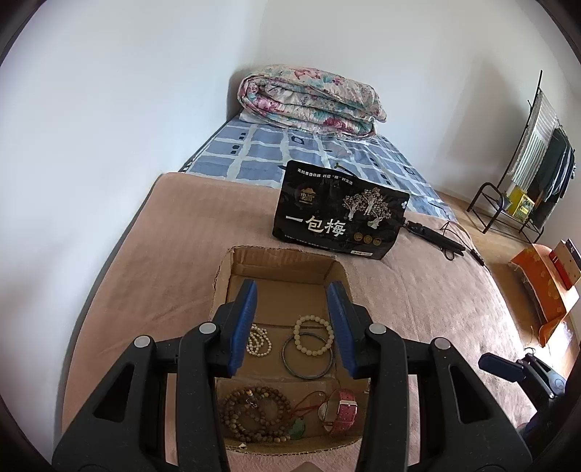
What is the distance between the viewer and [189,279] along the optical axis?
31.3cm

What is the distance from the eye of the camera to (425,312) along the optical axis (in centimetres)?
35.1

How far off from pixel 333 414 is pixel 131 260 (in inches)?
14.83

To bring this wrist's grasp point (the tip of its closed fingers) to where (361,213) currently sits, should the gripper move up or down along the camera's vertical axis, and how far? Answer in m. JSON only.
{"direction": "up", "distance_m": 0.063}

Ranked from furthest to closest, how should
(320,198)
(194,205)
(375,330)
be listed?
(194,205) > (320,198) > (375,330)

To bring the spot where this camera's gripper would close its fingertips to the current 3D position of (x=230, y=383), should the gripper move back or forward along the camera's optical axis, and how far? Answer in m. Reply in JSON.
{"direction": "forward", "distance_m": 0.083}

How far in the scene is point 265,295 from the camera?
0.322 metres

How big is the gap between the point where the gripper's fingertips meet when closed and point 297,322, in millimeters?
188

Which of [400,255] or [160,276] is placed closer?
[160,276]

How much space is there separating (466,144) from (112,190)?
2.302 metres

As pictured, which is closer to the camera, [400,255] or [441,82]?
[400,255]

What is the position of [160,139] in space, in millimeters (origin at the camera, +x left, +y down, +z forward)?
(303, -207, 426)

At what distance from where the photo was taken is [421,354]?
0.203ft

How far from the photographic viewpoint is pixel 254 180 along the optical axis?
58.1cm

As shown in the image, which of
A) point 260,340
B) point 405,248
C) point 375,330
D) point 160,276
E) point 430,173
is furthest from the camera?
point 430,173

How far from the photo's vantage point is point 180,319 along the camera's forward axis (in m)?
0.263

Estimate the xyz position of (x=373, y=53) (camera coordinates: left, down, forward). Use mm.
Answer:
(-556, -1182, 1092)

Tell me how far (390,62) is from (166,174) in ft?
5.124

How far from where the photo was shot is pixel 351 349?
0.229ft

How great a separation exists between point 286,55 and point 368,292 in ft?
4.798

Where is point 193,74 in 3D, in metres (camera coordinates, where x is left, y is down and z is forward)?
(0.273, -0.432, 0.471)

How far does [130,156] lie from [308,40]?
4.471 ft

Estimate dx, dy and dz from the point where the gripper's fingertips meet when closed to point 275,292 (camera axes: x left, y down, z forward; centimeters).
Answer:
(2.5, 6.2, 19.9)

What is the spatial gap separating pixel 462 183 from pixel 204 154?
2.239 m

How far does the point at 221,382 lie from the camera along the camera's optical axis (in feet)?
0.693

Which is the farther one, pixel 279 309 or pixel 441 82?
pixel 441 82

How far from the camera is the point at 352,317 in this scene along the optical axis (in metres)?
0.086
